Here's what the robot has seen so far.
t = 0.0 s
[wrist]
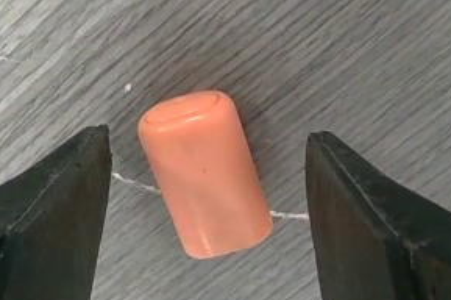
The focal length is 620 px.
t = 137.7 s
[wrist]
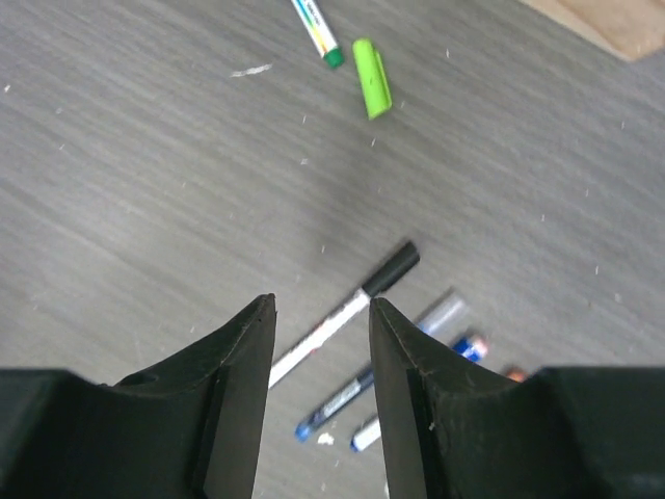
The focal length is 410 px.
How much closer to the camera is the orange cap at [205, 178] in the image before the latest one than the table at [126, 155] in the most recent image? 4.5 inches
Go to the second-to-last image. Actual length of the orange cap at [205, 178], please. 1.6 inches
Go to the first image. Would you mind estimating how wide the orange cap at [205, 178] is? 0.9 inches
